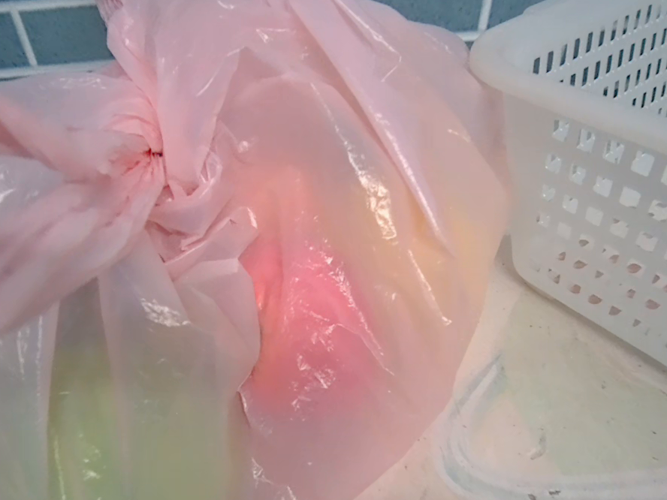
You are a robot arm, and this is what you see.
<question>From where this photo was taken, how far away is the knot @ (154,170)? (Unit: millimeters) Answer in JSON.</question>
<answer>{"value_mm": 142}</answer>
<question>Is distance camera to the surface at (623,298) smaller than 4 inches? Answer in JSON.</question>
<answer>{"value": false}</answer>
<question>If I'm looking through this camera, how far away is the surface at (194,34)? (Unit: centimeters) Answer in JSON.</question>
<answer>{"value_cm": 16.8}</answer>
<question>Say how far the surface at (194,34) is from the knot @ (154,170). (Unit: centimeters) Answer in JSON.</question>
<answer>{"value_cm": 5.0}</answer>
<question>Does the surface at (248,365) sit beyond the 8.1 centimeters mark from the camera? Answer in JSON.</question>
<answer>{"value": true}</answer>
